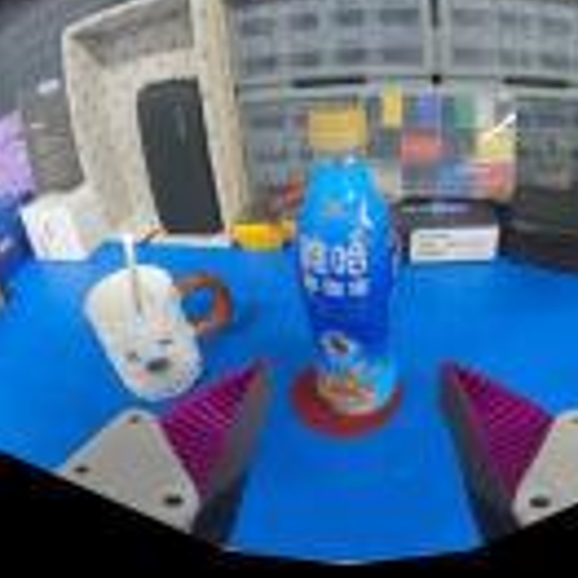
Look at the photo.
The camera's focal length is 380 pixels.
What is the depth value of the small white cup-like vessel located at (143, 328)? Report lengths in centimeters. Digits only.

27.3

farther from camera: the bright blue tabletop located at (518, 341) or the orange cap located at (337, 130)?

bright blue tabletop

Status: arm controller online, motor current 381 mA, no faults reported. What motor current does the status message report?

381 mA

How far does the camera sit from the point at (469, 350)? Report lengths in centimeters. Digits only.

31.8

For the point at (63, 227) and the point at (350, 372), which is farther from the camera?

point at (63, 227)

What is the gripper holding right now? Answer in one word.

Nothing

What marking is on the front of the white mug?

It has a simple face with dark markings for its features.

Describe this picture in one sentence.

An open gripper faces a blue drink bottle on a blue tabletop, with a white mug to the left and storage boxes and drawers behind.

